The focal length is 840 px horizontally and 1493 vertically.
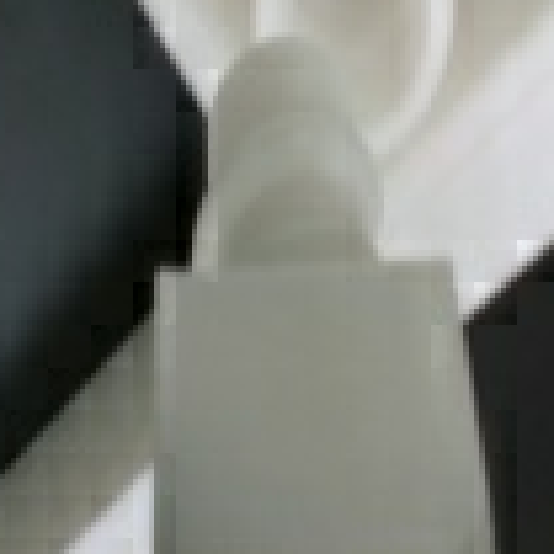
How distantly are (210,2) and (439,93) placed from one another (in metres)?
0.042

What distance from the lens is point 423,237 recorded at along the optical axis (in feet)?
0.516

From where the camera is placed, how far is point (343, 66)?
154 millimetres

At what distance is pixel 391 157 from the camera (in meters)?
0.151

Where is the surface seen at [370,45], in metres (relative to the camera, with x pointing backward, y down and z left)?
(-0.154, -0.024, -0.017)

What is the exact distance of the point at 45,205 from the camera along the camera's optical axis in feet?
0.620

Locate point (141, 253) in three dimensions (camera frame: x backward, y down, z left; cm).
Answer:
(-19.5, -0.3, 3.2)

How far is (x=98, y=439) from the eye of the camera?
199mm

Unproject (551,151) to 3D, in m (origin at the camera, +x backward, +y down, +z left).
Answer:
(-0.150, -0.012, -0.049)

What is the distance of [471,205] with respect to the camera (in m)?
0.155

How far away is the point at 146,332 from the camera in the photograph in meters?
0.202

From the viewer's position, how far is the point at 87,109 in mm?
179

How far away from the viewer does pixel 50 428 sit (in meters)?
0.215
